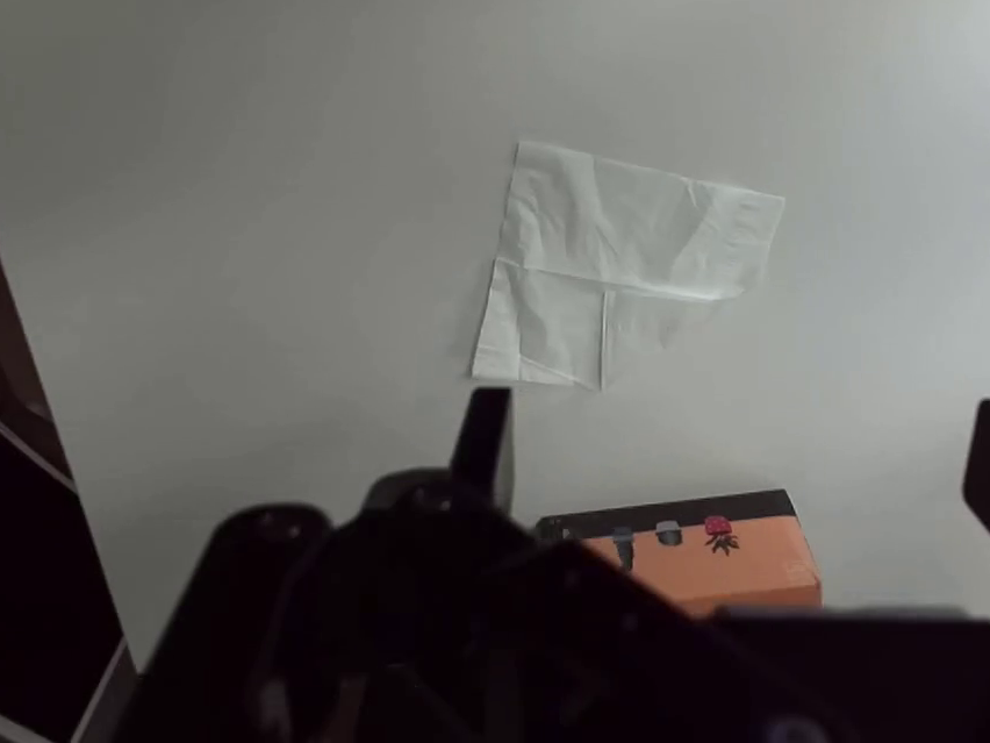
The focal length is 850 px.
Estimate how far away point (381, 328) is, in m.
0.704
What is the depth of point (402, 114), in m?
0.620
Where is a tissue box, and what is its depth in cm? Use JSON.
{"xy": [714, 549], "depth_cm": 75.5}
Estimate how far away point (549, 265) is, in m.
0.687
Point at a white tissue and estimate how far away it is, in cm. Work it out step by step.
Pixel: (631, 241)
Edges: (496, 257), (720, 305)
Apparent span = sqrt((720 - 496)^2 + (305 - 257)^2) = 229 px
Real span: about 19.0 cm
Depth = focal length * real span / apparent span = 850 * 19.0 / 229 = 70.5 cm
